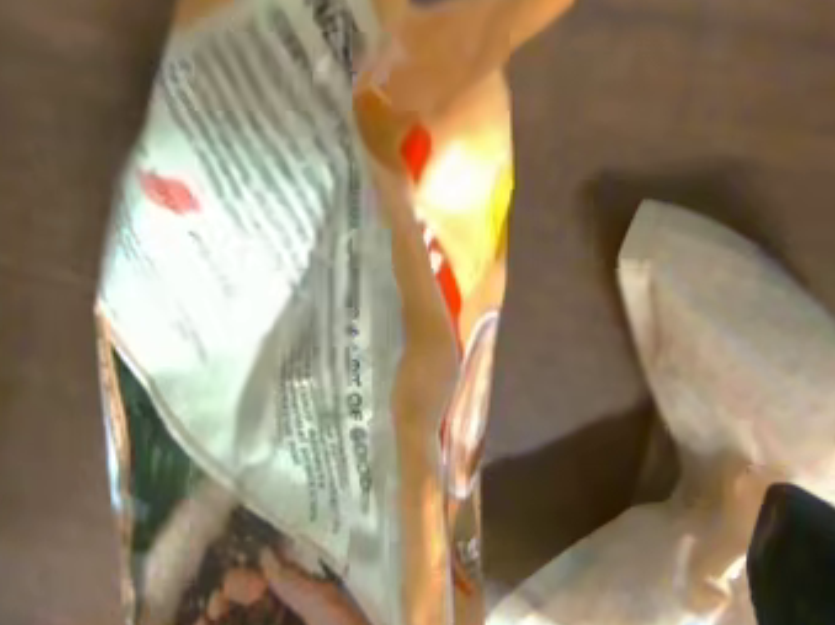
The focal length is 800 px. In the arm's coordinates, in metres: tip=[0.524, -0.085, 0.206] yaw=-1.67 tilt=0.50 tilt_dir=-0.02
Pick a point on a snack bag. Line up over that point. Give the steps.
Snack bag: pixel (301, 289)
Spot straight below the gripper: (356, 454)
Offset right in the picture ≈ -0.013 m
Offset up in the picture ≈ 0.029 m
Picture right, in the arm's axes = (cos(yaw), sin(yaw)) = (cos(-1.67), sin(-1.67)) = (-0.099, -0.995)
Picture up, in the arm's axes = (-sin(yaw), cos(yaw)) = (0.995, -0.099)
Move = offset right × picture right + offset up × picture up = -0.013 × (-0.099, -0.995) + 0.029 × (0.995, -0.099) = (0.030, 0.010) m
New position = tip + move = (0.524, -0.085) + (0.030, 0.010) = (0.554, -0.075) m
Distance to move = √(0.030² + 0.010²) = 0.032 m
Lined up before moving (within 0.02 m)? 0.032 ≥ 0.02, so no
